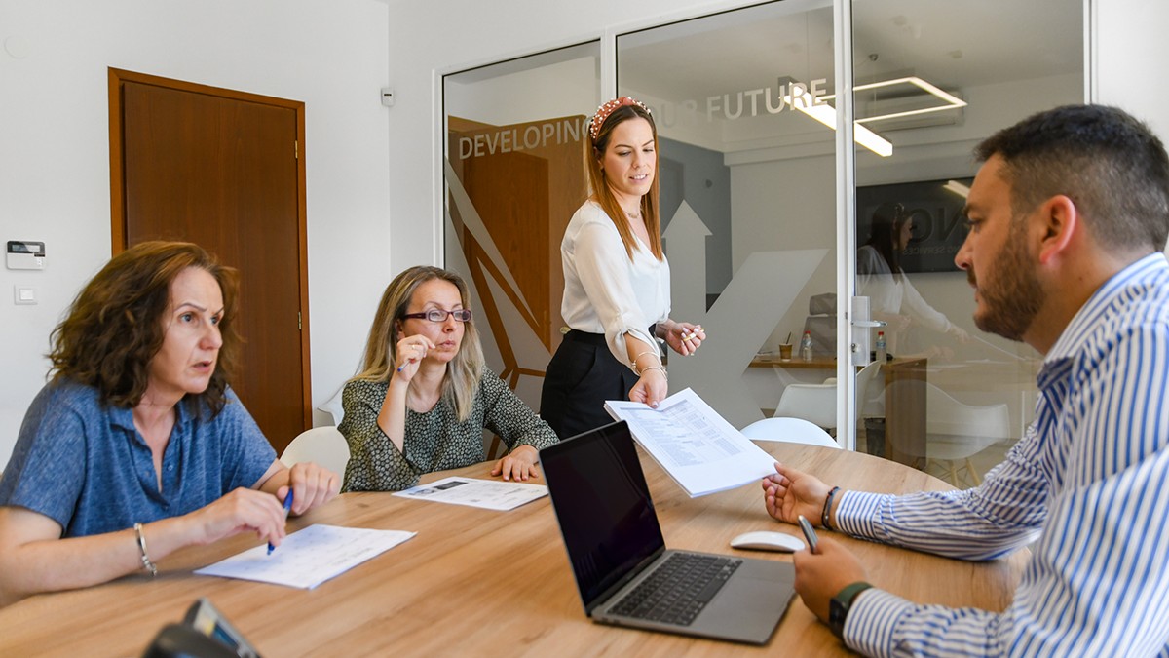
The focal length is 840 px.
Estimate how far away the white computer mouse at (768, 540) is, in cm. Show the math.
Edge pixels: (730, 541), (806, 546)
Actual size ≈ 13.1 cm
Size in pixels = √((806 - 730)² + (546 - 541)²) = 76 px
Depth = focal length · actual size / size in pixels = 840 · 13.1 / 76 = 144.8 cm
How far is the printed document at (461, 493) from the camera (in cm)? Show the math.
Edge pixels: (392, 495), (548, 491)
Actual size ≈ 35.2 cm
Size in pixels = √((548 - 392)² + (495 - 491)²) = 156 px
Depth = focal length · actual size / size in pixels = 840 · 35.2 / 156 = 189.5 cm
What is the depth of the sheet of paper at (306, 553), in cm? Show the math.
Edge pixels: (195, 573), (415, 533)
Actual size ≈ 37.3 cm
Size in pixels = √((415 - 195)² + (573 - 533)²) = 224 px
Depth = focal length · actual size / size in pixels = 840 · 37.3 / 224 = 139.9 cm
